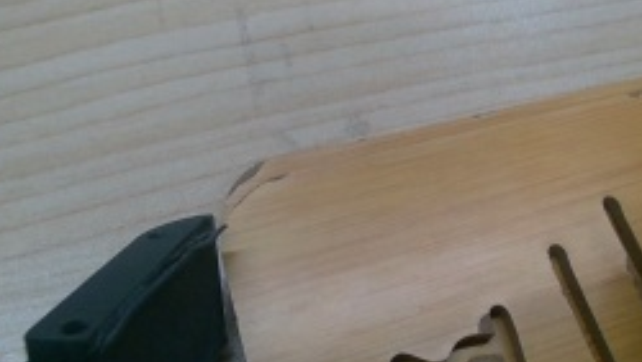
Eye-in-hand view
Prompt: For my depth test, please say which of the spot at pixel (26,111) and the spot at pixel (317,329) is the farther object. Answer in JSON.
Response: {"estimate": "spot at pixel (26,111)"}

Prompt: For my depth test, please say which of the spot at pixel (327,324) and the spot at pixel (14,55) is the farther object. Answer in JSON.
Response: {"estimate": "spot at pixel (14,55)"}

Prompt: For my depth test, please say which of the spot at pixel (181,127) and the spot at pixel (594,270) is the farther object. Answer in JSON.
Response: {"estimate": "spot at pixel (181,127)"}

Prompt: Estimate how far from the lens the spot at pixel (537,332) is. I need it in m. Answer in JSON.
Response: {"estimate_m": 0.096}

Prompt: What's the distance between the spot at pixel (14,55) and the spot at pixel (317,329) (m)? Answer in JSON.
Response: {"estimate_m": 0.097}

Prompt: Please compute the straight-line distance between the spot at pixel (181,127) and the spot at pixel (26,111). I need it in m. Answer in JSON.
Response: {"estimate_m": 0.034}

